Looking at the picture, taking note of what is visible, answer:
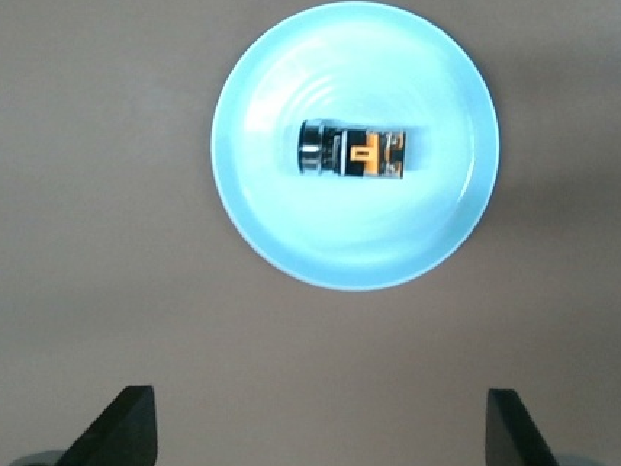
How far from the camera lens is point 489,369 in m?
0.400

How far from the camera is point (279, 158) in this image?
378mm

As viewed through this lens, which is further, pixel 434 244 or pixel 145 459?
pixel 434 244

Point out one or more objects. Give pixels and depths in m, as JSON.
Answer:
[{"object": "orange switch", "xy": [354, 153], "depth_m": 0.341}, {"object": "blue plate", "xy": [453, 70], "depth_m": 0.344}]

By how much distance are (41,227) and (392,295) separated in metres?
0.257

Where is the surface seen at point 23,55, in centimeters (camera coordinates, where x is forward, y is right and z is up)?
(39.0, -19.4, 12.0)

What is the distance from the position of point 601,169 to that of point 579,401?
0.555 feet

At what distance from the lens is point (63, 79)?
0.391 meters

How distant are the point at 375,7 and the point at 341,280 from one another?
0.179m

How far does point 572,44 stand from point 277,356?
29.4cm

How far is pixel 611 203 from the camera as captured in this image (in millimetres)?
360

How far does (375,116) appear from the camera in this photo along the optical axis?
36.4 centimetres

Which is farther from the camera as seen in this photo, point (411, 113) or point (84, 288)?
point (84, 288)

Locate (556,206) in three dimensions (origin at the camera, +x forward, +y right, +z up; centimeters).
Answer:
(36.6, 16.6, 1.7)

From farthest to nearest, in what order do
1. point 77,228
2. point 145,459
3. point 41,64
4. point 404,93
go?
point 77,228, point 41,64, point 404,93, point 145,459

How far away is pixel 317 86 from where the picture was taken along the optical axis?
36.3 centimetres

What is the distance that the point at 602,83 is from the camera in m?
0.343

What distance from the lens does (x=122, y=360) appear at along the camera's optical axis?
437 mm
